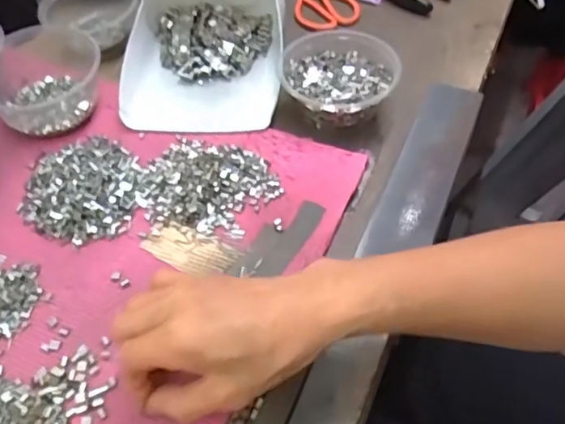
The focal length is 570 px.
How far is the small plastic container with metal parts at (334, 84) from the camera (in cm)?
53.6
